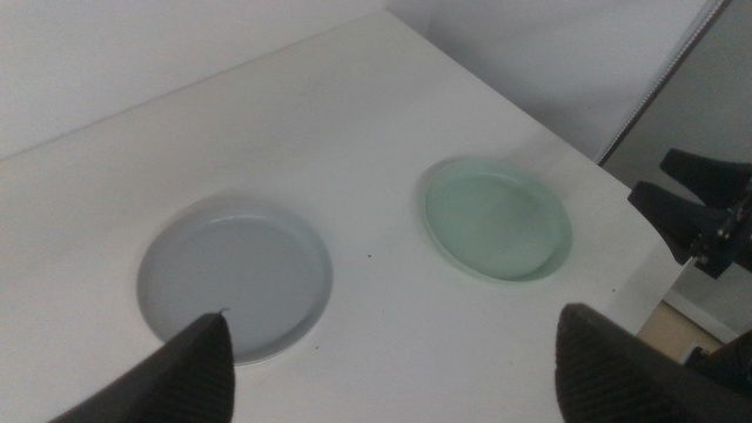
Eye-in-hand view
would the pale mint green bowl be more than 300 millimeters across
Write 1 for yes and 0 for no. 0
